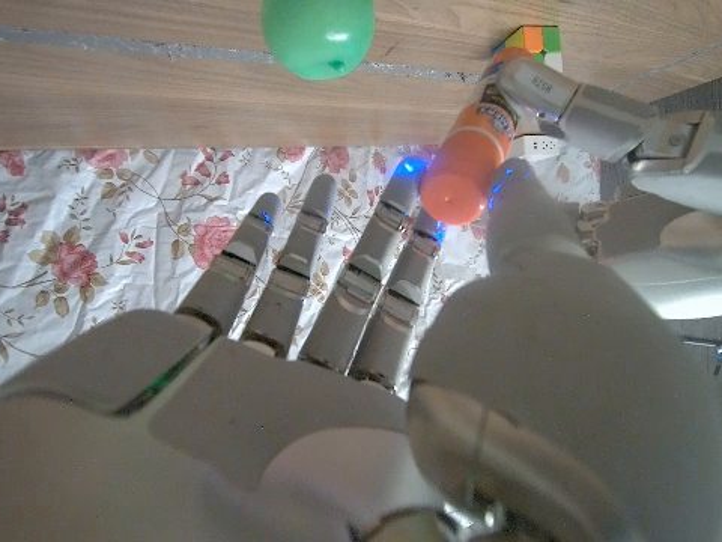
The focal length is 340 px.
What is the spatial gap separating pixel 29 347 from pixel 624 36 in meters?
0.85

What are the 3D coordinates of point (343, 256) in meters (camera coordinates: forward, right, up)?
(0.648, -0.035, 0.025)

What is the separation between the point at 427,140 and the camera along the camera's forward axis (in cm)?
73.0

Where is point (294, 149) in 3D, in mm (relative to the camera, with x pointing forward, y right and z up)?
(616, -124, 204)

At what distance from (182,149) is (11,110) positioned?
0.21 metres

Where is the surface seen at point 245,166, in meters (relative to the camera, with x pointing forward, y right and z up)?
(0.575, -0.200, 0.166)

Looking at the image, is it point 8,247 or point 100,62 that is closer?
point 100,62

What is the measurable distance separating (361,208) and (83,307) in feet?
1.58

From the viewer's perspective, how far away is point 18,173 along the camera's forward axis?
43.2cm

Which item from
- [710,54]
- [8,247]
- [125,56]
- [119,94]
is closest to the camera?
[125,56]

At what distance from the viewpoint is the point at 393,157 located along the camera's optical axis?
0.72 m

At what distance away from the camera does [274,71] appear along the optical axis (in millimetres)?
357

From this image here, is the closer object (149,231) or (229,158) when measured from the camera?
(149,231)

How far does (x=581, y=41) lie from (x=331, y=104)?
0.31 metres

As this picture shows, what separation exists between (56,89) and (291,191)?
1.124 ft

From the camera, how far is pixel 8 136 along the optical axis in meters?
0.38

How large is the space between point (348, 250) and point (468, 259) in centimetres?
29.1

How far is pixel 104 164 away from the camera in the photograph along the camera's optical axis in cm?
47.6

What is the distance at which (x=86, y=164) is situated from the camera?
464 mm

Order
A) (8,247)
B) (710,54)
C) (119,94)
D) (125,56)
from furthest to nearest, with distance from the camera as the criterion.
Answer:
1. (710,54)
2. (8,247)
3. (119,94)
4. (125,56)

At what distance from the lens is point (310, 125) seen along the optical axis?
0.53 m

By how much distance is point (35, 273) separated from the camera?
0.44 meters

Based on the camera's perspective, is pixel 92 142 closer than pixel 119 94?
No
